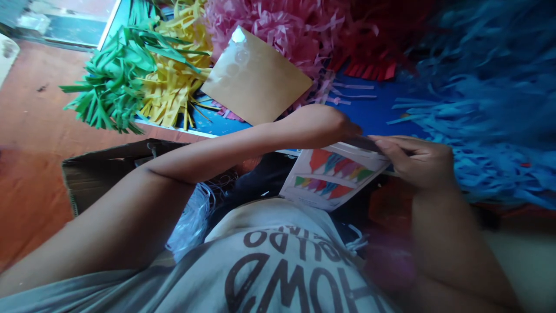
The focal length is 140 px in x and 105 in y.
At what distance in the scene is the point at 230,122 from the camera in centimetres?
30.9

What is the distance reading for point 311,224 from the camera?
30.3 cm

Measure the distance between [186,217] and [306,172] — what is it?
15.82 inches

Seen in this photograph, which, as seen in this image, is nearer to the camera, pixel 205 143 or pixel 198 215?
pixel 205 143

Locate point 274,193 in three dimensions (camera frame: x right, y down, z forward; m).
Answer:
(-0.018, 0.130, 0.364)

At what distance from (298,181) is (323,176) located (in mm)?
60

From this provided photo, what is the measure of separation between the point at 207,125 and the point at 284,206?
31.3cm

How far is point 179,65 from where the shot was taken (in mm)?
300

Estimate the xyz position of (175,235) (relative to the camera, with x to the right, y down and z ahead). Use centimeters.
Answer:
(-29.7, 29.2, 38.2)

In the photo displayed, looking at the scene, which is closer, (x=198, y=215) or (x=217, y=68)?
(x=217, y=68)

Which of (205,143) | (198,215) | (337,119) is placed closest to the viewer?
(337,119)

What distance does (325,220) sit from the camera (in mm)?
332

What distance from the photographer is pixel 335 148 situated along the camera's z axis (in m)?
0.225

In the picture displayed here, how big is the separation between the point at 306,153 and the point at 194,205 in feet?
1.339

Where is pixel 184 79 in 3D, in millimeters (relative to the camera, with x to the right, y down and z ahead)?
(-217, -231, 308)

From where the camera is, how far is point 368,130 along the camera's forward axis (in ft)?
0.924

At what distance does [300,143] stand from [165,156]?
7.80 inches

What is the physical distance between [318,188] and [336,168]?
3.28 inches

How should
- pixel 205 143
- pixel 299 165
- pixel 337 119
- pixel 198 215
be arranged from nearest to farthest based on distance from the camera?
pixel 337 119 < pixel 205 143 < pixel 299 165 < pixel 198 215

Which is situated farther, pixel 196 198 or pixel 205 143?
pixel 196 198

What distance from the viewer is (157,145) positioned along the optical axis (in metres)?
0.419

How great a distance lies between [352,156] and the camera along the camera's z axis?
0.221 meters

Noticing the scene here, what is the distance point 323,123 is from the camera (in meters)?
0.162
